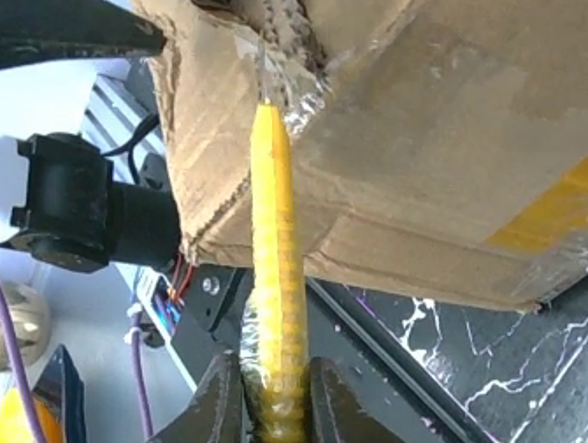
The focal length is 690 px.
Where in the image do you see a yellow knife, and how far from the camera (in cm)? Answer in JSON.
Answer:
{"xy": [276, 252], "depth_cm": 12.9}

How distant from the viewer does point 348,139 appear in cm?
18.1

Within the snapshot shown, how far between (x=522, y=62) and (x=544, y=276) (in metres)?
0.131

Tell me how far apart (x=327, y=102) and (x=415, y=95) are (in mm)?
23

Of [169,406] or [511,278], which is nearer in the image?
[511,278]

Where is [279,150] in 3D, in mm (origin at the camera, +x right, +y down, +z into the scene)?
(-3, -14, 138)

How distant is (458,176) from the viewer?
0.207 meters

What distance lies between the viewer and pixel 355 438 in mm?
93

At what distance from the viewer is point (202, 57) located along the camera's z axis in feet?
0.711

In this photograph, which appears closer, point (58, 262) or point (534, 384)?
point (534, 384)

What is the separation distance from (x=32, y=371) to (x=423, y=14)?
0.730m

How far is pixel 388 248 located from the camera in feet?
0.761

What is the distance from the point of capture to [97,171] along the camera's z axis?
493 mm

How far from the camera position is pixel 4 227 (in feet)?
1.479

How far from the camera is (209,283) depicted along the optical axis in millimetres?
500

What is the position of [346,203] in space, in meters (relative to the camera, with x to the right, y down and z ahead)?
(0.015, -0.005, 0.205)

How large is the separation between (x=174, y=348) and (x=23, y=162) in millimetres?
187

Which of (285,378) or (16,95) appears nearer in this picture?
(285,378)
